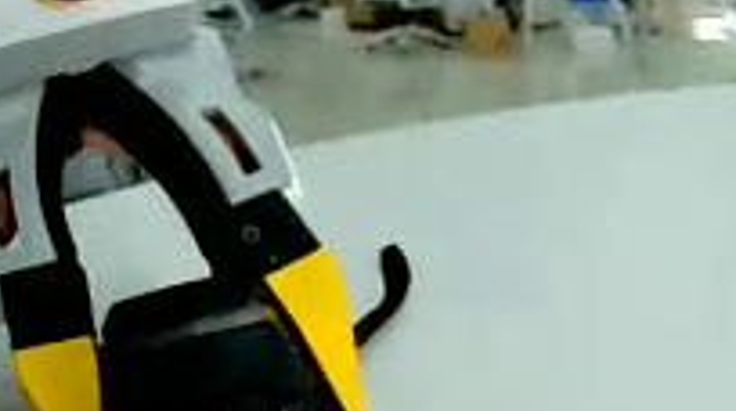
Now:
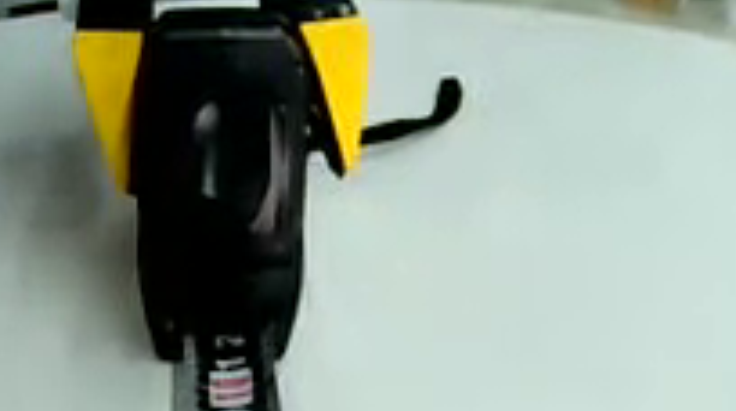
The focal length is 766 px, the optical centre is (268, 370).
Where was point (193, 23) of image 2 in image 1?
[154, 321]
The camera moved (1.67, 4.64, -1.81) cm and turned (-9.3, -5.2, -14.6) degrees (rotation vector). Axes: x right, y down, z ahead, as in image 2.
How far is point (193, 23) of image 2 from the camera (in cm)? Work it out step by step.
Match in image 1: (154, 321)
Lens distortion: too large to triangulate
Estimated depth ~ 18.7 cm
